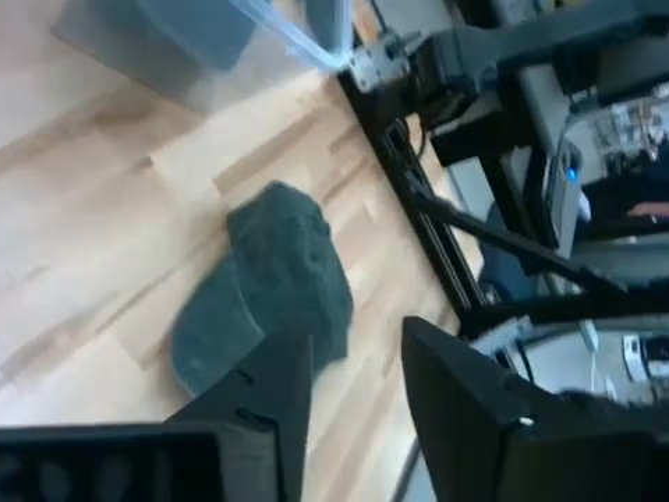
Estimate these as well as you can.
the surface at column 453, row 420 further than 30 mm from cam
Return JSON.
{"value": true}
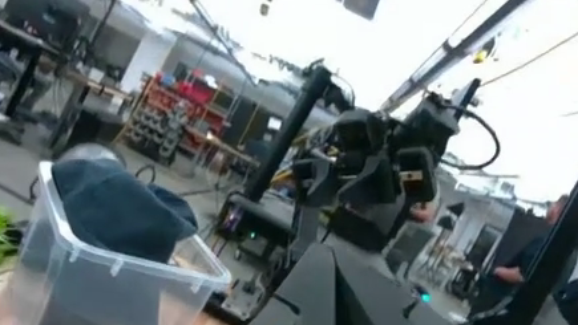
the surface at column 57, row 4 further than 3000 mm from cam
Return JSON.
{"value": true}
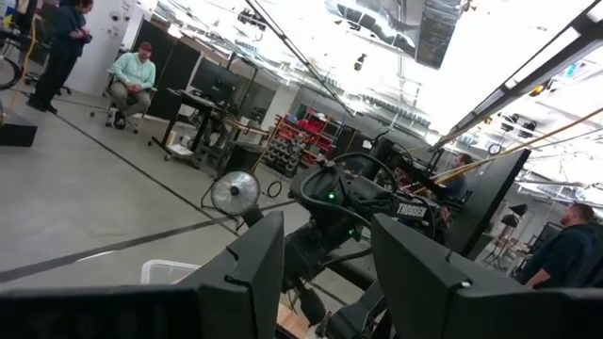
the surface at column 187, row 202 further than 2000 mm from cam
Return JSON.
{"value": true}
